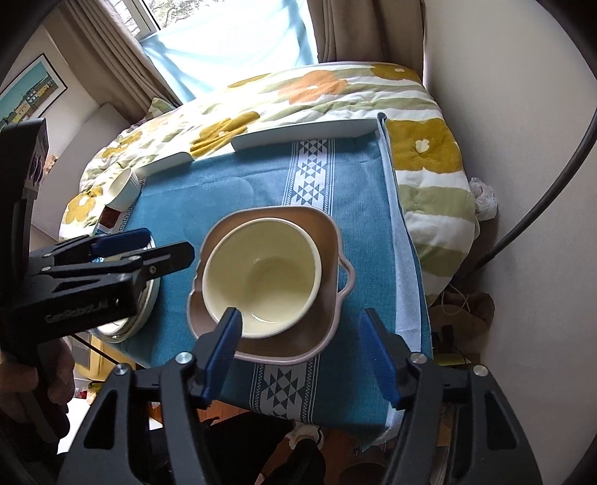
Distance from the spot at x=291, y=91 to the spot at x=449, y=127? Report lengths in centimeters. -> 67.7 centimeters
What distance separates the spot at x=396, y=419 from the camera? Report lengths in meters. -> 0.159 meters
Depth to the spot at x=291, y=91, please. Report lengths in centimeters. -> 77.1 centimeters
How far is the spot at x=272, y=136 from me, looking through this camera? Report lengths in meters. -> 0.347 meters
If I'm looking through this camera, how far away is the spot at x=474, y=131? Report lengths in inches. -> 20.4 inches
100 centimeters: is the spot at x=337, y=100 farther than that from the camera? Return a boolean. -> False
